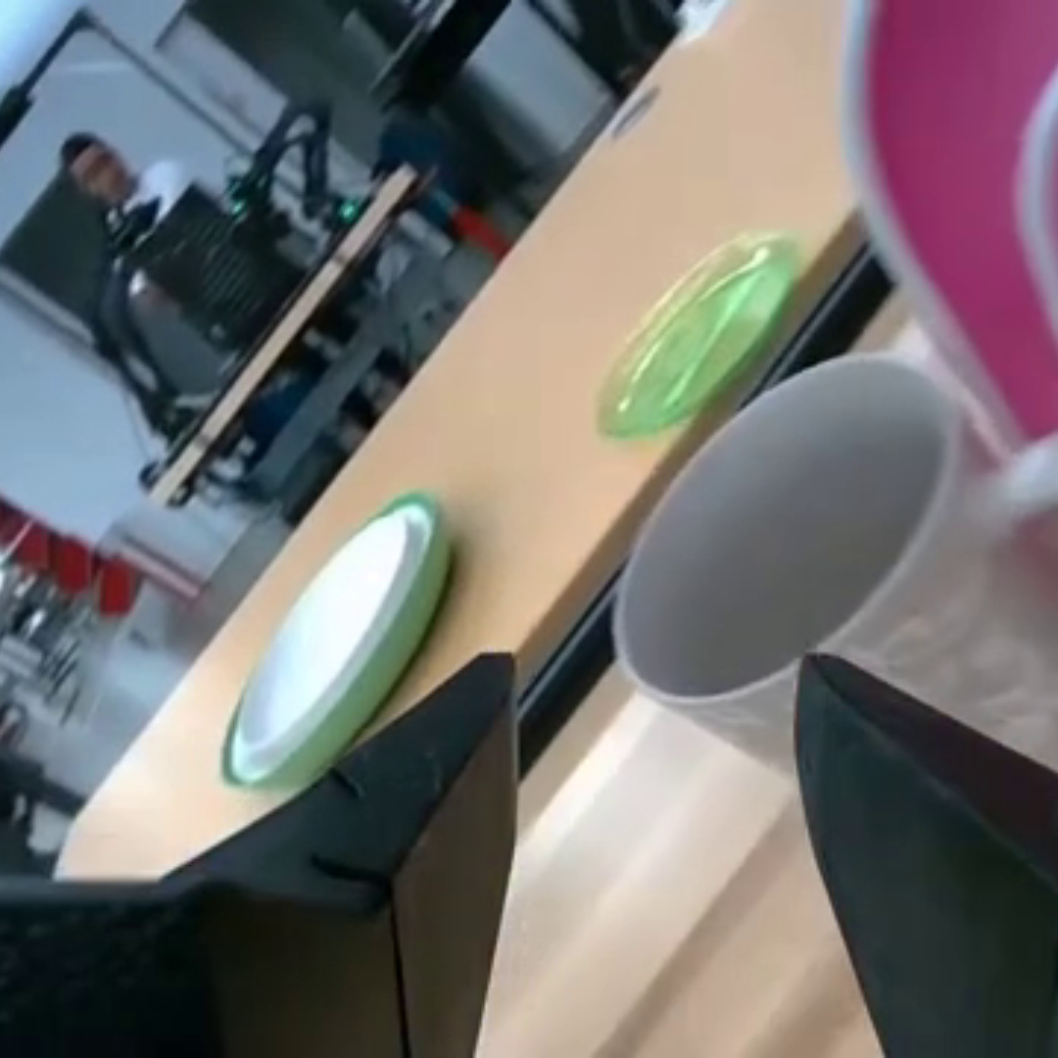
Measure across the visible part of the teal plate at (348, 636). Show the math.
True size ≈ 22.4 cm
Opposite edges: (251, 786), (437, 507)
Size in the image = √((437 − 251)² + (786 − 507)²) = 335 px
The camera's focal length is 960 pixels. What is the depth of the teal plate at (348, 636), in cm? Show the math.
Depth = focal length × true size / size in the image = 960 × 22.4 / 335 = 64.2 cm
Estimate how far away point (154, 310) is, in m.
3.140
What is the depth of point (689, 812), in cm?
33.9
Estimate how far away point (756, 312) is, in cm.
53.4
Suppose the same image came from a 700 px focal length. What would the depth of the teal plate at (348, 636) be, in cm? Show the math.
Depth = focal length × true size / size in the image = 700 × 22.4 / 335 = 46.8 cm
